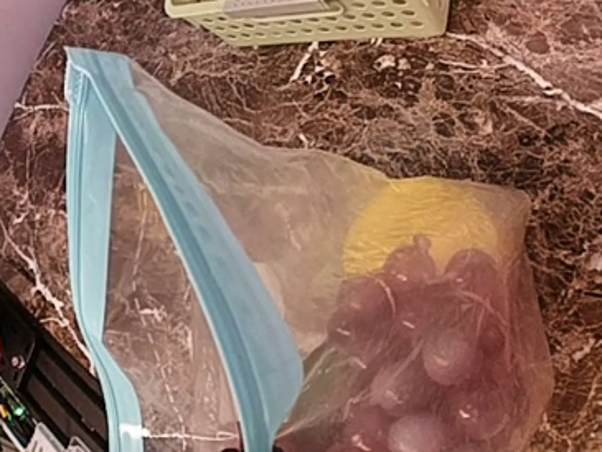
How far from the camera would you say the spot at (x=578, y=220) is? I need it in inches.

11.9 inches

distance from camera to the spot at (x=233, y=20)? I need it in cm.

38.9 centimetres

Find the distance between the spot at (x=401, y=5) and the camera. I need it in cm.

33.5 centimetres

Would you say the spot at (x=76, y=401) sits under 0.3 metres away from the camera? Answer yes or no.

no

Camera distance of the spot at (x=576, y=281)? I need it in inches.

11.6 inches

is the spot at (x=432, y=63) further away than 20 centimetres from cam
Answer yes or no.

yes

